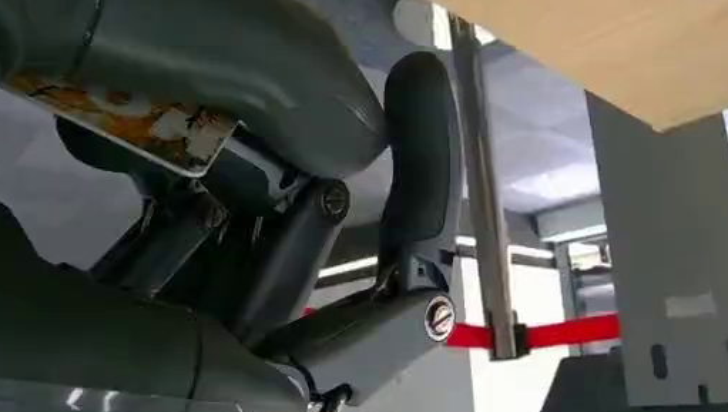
Q1. how far away is pixel (563,157) from the camera in this shot
A: 1.68 meters
B: 3.90 meters
C: 5.94 meters
D: 2.56 meters
A1. D

Q2. Out of pixel (487,190) and pixel (559,153), which is closer in?
A: pixel (559,153)
B: pixel (487,190)
A2. B

Q3. Taking depth into account, what's the distance between pixel (39,176) and pixel (487,190)?
A: 7.66 meters
B: 2.80 meters
C: 1.70 meters
D: 4.63 meters
A3. C

Q4. Find the depth of pixel (39,176).
A: 3.67 meters
B: 0.84 meters
C: 1.38 meters
D: 2.25 meters
A4. D

Q5. Tell me if pixel (473,399) is beyond 1.2 meters from the camera.
A: Yes
B: No
A5. A

Q6. what is distance of pixel (579,146) to the camera
A: 1.19 meters
B: 2.45 meters
A6. B

Q7. What's the spatial distance between pixel (473,399) and pixel (559,153)?
A: 1.88 meters
B: 1.10 meters
A7. B

Q8. i need the depth for pixel (507,116)
A: 2.14 meters
B: 0.72 meters
C: 1.24 meters
D: 0.42 meters
A8. A

